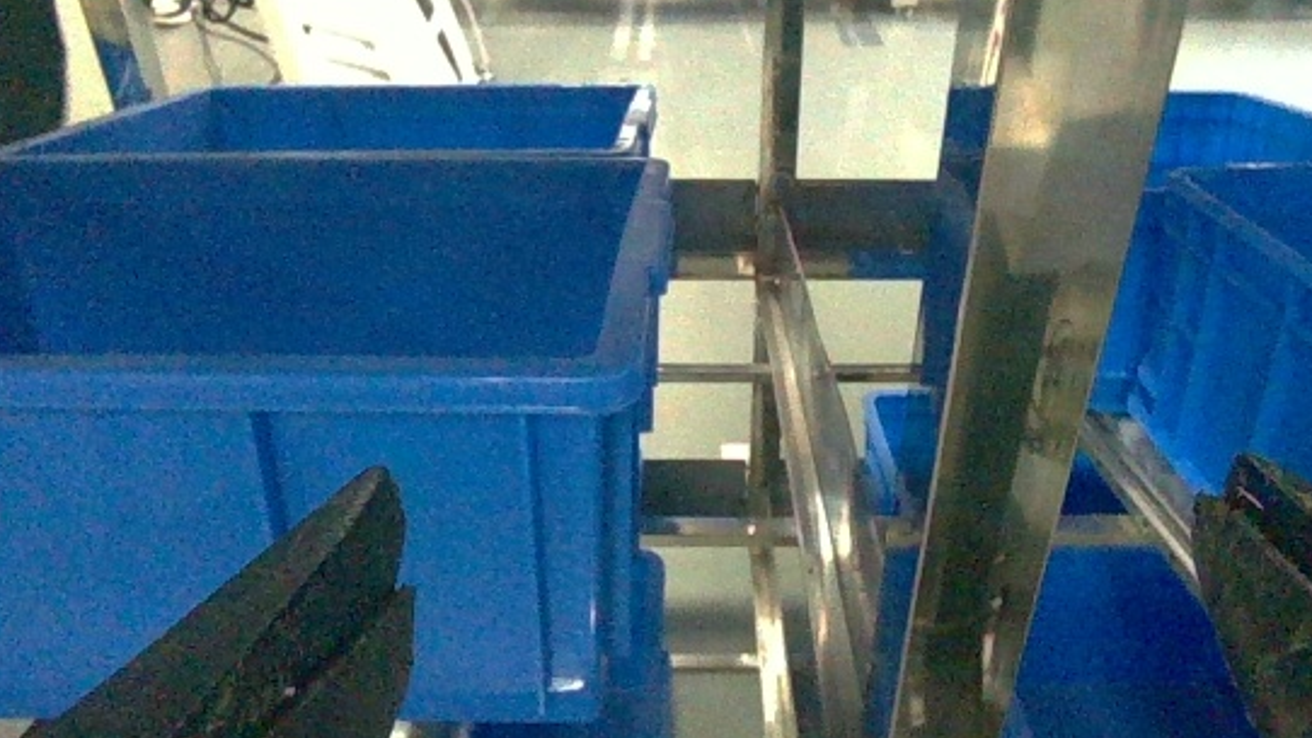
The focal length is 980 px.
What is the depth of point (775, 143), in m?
1.02
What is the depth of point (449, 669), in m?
0.41
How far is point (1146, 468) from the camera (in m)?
0.64
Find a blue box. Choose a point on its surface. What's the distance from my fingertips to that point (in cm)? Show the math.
Where the fingertips would meet: pixel (814, 481), depth ~ 10.0 cm
Blue box: pixel (250, 119), depth ~ 97.1 cm
Ahead = object depth - fingertip depth = 97.1 - 10.0 = 87.1 cm
Right of the fingertips ~ -48.4 cm
Down from the fingertips ~ -16.2 cm
Total distance = sqrt(ahead**2 + right**2 + down**2) = sqrt(87.1**2 + (-48.4)**2 + (-16.2)**2) = 101.0 cm
